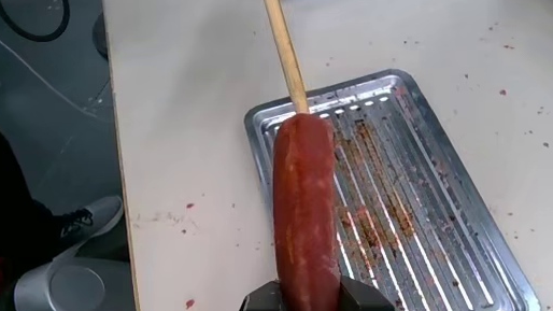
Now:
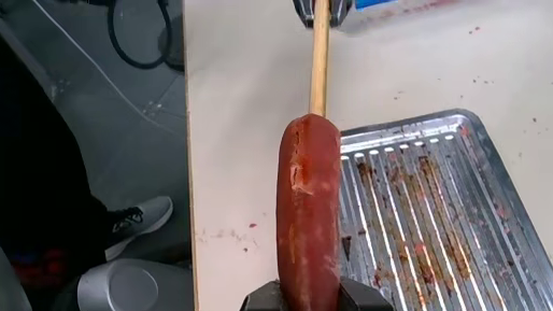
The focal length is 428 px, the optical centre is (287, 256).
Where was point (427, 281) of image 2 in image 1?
[372, 244]
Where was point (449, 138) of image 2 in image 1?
[383, 99]
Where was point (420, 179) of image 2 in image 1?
[357, 142]
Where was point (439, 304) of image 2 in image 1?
[385, 265]
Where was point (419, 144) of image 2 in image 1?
[354, 108]
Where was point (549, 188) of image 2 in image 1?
[484, 142]
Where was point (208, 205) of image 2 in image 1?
[141, 188]
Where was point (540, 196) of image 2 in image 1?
[476, 150]
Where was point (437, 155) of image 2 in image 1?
[373, 118]
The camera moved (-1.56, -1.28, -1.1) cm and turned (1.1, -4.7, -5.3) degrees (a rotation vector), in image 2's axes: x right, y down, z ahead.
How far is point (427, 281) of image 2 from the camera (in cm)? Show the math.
Match in image 1: (372, 244)
Lens distortion: small
Without the rotation = (372, 244) rotated by (-1.1, 4.7, 5.3) degrees = (409, 262)
Disparity in y = 262 - 281 = -19 px
Pixels from centre = 262 - 256 = 6 px
Depth = (focal length * move down - pixels from centre * move ahead) / disparity = (428 * (-1.28) - 6 * (-1.1)) / (-19) = (-547.84 - (-6.6)) / (-19) = -541.24 / (-19) = 28.5 cm
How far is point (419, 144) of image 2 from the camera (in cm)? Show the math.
Match in image 1: (354, 108)
Lens distortion: small
Without the rotation = (354, 108) rotated by (-1.1, 4.7, 5.3) degrees = (403, 123)
Disparity in y = 123 - 144 = -21 px
Pixels from centre = 123 - 256 = -133 px
Depth = (focal length * move down - pixels from centre * move ahead) / disparity = (428 * (-1.28) - (-133) * (-1.1)) / (-21) = (-547.84 - 146.3) / (-21) = -694.14 / (-21) = 33.1 cm
